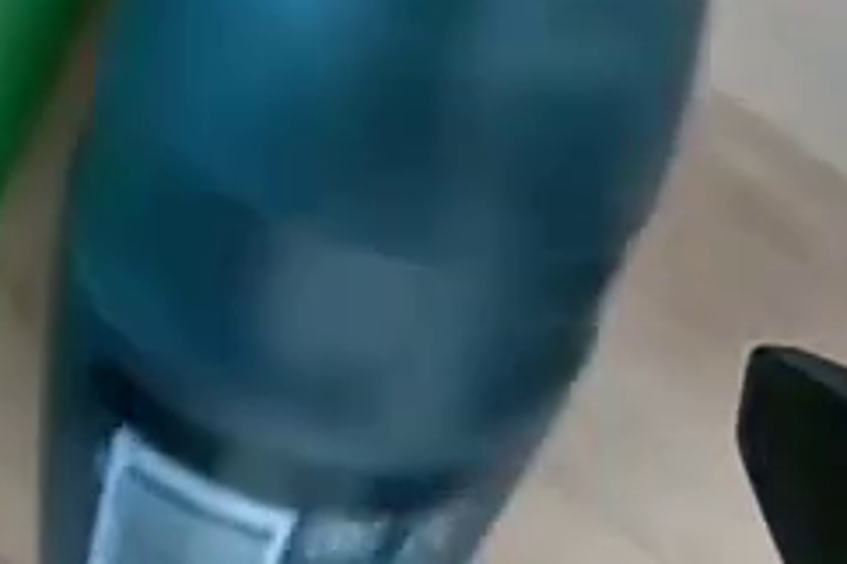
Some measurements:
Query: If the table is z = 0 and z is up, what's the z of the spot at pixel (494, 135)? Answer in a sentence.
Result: It's 0.032 metres up.
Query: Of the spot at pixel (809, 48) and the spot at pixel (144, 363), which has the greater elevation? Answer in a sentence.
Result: It's the spot at pixel (144, 363).
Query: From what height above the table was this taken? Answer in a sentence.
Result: The camera is at 0.114 metres.
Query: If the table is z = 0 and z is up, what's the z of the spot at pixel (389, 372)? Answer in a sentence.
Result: It's 0.033 metres up.
